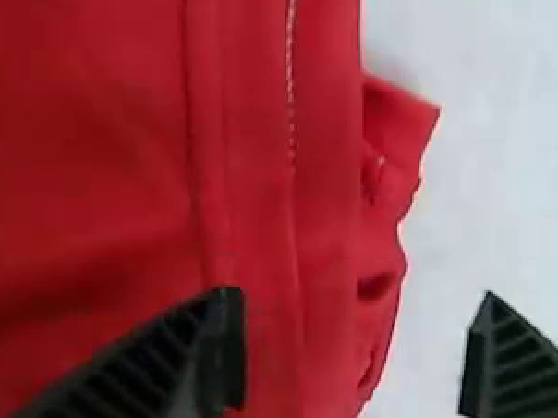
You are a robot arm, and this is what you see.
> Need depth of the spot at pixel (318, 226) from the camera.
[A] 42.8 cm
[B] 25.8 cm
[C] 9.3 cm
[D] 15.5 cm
[D]
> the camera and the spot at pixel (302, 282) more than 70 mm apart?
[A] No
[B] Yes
[B]
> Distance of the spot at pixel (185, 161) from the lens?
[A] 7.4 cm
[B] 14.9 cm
[B]
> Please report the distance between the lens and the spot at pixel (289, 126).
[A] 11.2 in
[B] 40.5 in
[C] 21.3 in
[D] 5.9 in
[D]
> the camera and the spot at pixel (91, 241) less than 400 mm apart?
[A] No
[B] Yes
[B]
